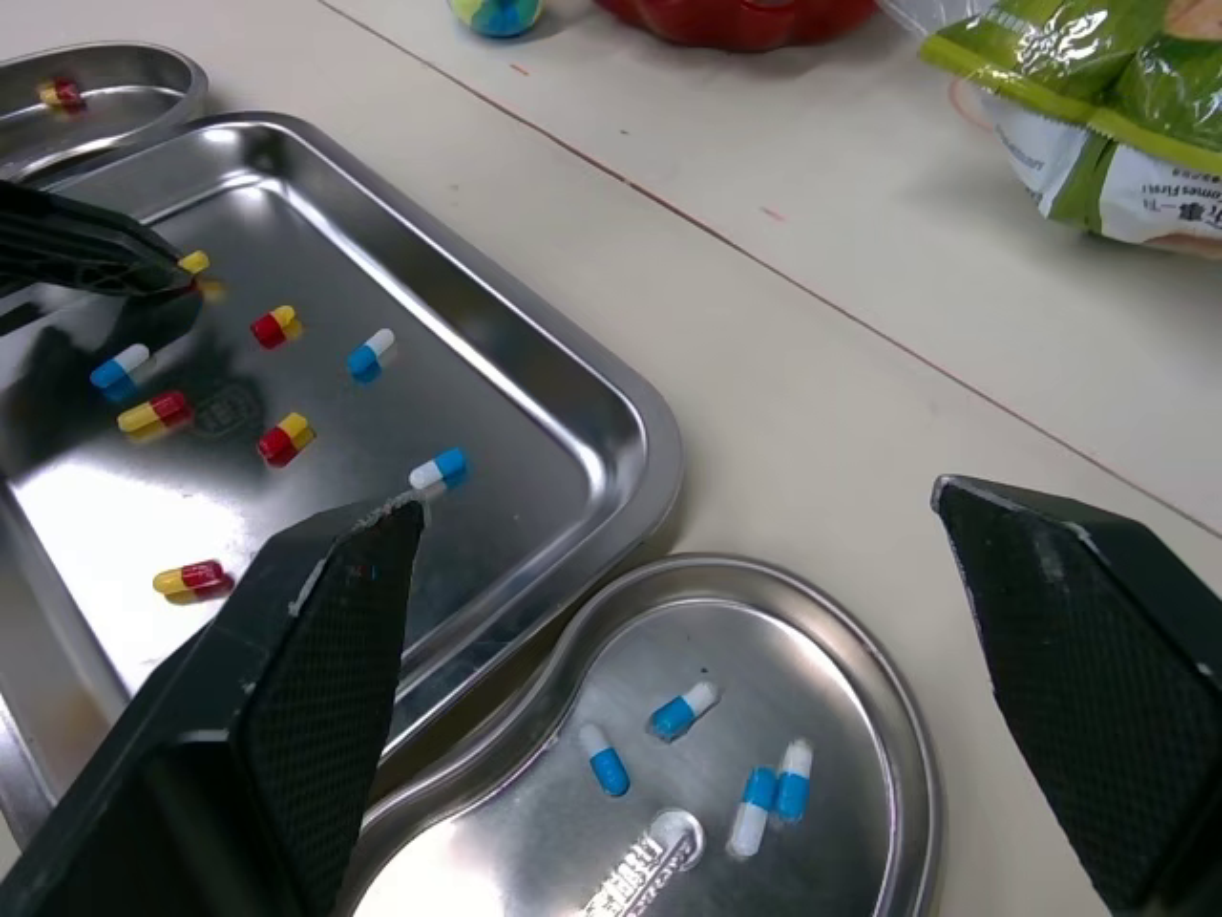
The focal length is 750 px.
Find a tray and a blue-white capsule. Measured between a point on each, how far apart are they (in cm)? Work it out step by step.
Tray: at (506, 831), depth: about 18.9 cm
Blue-white capsule: at (795, 765), depth: about 19.7 cm
Offset across the image: about 7.7 cm
Depth offset = 19.7 - 18.9 = 0.8 cm
Distance = sqrt(offset across the image^2 + depth offset^2) = sqrt(7.7^2 + 0.8^2) = 7.7 cm
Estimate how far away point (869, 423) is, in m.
0.27
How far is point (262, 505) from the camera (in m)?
0.25
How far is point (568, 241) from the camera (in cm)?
32.8
